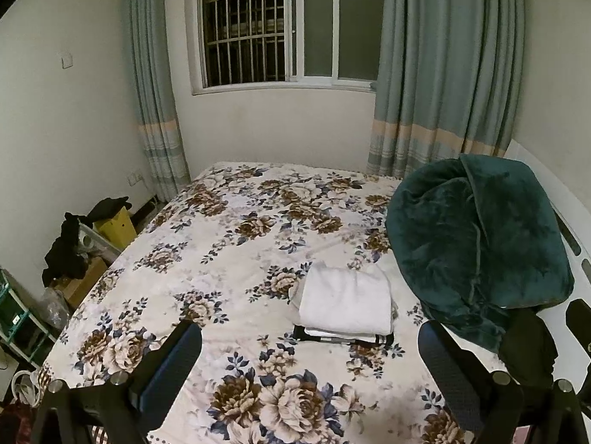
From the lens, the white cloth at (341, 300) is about 68 centimetres away.
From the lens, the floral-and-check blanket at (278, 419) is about 56 centimetres away.
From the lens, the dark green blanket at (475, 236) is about 81 centimetres away.
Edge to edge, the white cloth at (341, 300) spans 24 centimetres.
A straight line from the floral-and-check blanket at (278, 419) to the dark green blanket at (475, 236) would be 85 centimetres long.
